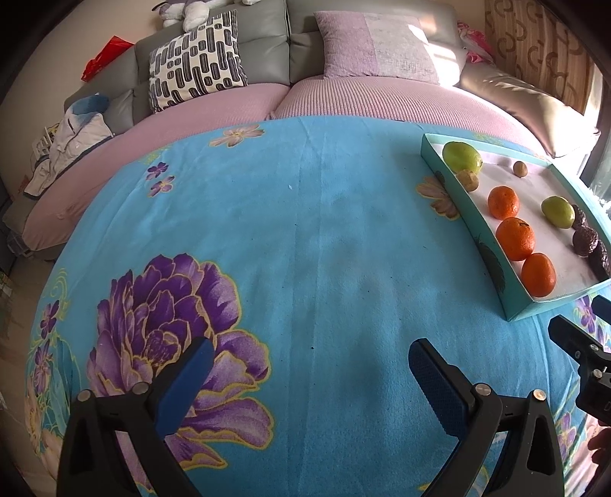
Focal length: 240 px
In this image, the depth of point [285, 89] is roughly 67 centimetres.
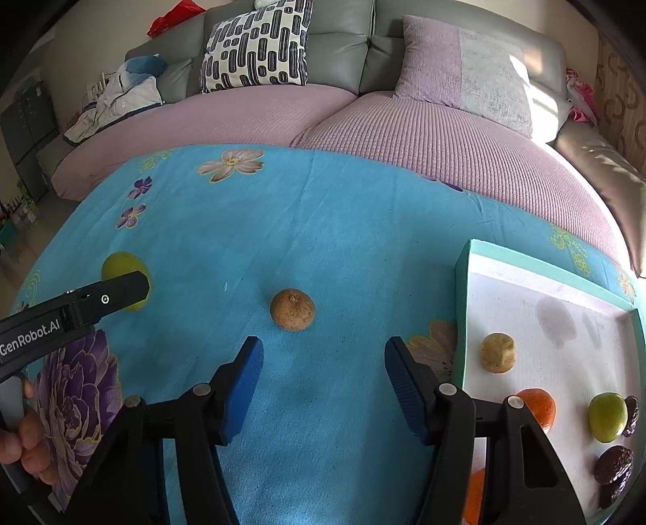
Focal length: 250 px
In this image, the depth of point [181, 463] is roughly 4 centimetres.
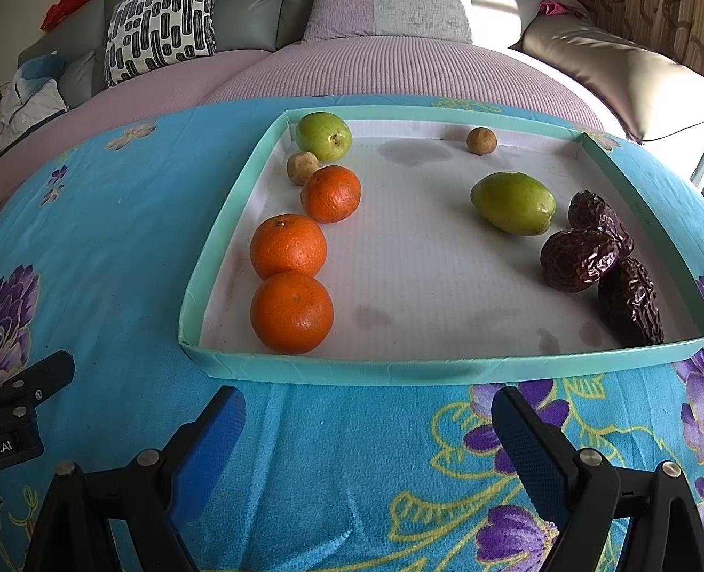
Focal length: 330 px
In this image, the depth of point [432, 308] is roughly 16 centimetres.
